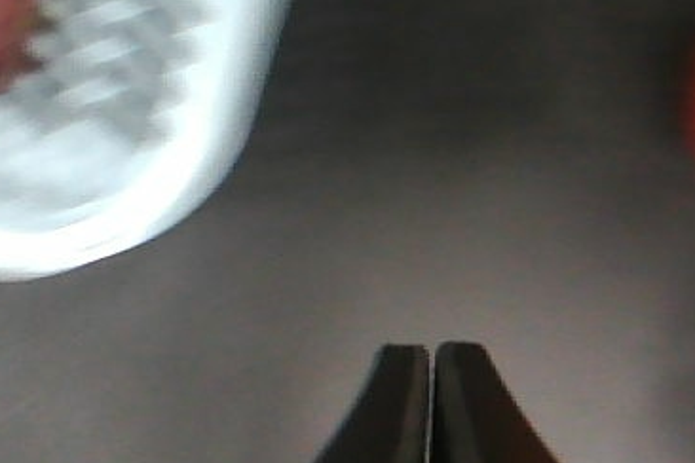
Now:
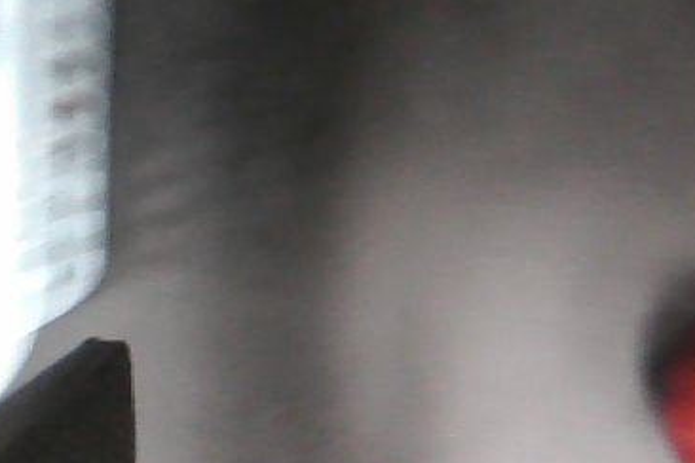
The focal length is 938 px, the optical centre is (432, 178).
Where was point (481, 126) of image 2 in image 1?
[608, 138]
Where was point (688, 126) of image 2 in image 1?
out of view
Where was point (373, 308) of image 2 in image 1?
[466, 293]
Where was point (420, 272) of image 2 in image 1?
[521, 267]
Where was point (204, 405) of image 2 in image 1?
[271, 353]
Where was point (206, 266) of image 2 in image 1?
[307, 211]
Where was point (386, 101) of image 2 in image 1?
[521, 92]
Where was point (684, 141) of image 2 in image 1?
out of view
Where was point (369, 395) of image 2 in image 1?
hidden
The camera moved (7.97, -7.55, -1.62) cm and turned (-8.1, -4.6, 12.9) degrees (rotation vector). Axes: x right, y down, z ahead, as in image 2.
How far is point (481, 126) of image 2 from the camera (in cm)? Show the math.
In image 1: (608, 138)
Lens distortion: small
Corrected for the turn = (608, 138) rotated by (8.1, 4.6, -12.9) degrees = (662, -46)
Shift in x = 662 - 481 = 181 px
Pixels from centre = 662 - 432 = 230 px
Depth = (focal length × move right - pixels from centre × move ahead) / shift = (938 × 7.97 - 230 × (-1.62)) / 181 = (7475.86 - (-372.6)) / 181 = 7848.46 / 181 = 43.4 cm
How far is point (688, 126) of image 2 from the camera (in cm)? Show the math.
In image 1: out of view, so can't triangulate
Depth ≈ 43.5 cm
